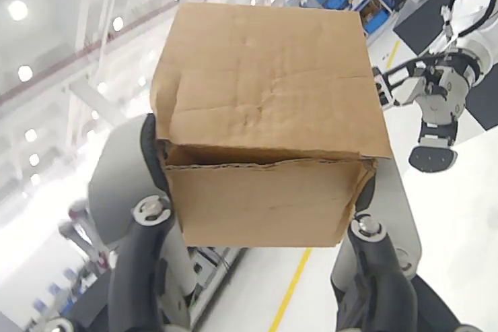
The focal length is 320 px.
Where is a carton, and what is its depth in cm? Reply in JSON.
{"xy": [266, 123], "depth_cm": 10.2}
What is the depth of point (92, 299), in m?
0.081
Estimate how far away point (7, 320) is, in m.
6.441
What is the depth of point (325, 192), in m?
0.111
